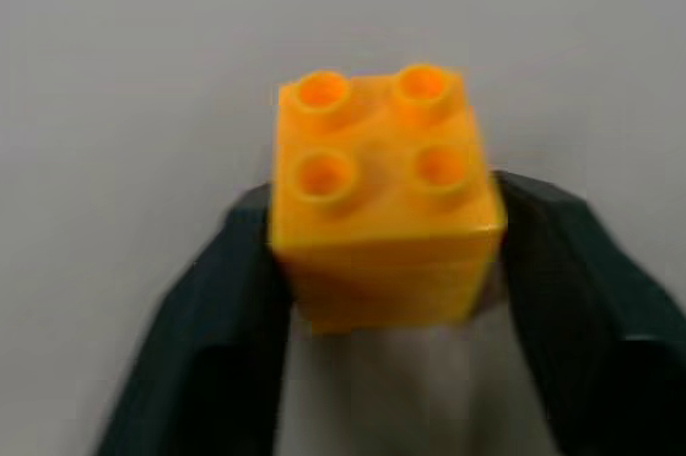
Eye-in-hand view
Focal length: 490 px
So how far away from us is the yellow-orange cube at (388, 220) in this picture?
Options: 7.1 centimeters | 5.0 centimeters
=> 7.1 centimeters
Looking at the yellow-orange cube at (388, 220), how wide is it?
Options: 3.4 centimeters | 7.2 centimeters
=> 3.4 centimeters
